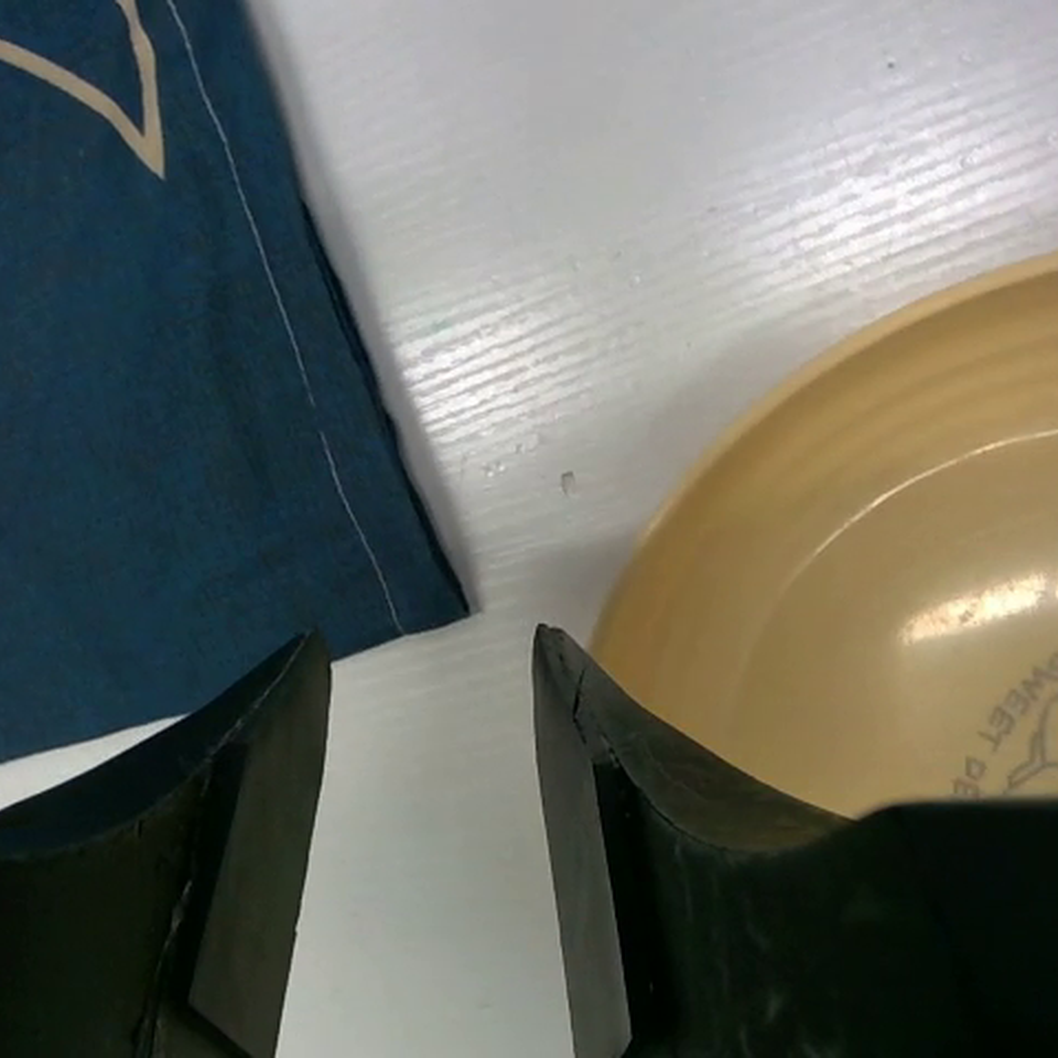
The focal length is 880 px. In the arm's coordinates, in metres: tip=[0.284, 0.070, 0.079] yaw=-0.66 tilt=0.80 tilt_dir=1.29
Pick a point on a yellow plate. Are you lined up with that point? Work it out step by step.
Yellow plate: at (889, 600)
Going straight down, the gripper lands at: (521, 587)
Error right in the image ≈ 0.075 m
Error up in the image ≈ 0.003 m
Image right, in the arm's axes = (cos(yaw), sin(yaw)) = (cos(-0.66), sin(-0.66)) = (0.790, -0.613)
Image up, in the arm's axes = (-sin(yaw), cos(yaw)) = (0.613, 0.790)
Move = error right * image right + error up * image up = 0.075 * (0.790, -0.613) + 0.003 * (0.613, 0.790) = (0.061, -0.044) m
Goal = tip + move = (0.284, 0.070) + (0.061, -0.044) = (0.345, 0.026) m
Length of the move = sqrt(0.061^2 + (-0.044)^2) = 0.075 m
Lined up (within 0.02 m)? 0.075 >= 0.02, so no
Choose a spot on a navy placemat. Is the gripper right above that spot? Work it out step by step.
Navy placemat: at (76, 461)
Going straight down, the gripper lands at: (521, 587)
Error right in the image ≈ -0.123 m
Error up in the image ≈ 0.028 m
Image right, in the arm's axes = (cos(yaw), sin(yaw)) = (cos(-0.66), sin(-0.66)) = (0.790, -0.613)
Image up, in the arm's axes = (-sin(yaw), cos(yaw)) = (0.613, 0.790)
Move = error right * image right + error up * image up = -0.123 * (0.790, -0.613) + 0.028 * (0.613, 0.790) = (-0.080, 0.098) m
Goal = tip + move = (0.284, 0.070) + (-0.080, 0.098) = (0.204, 0.168) m
Length of the move = sqrt((-0.080)^2 + 0.098^2) = 0.127 m
Lined up (within 0.02 m)? 0.127 >= 0.02, so no
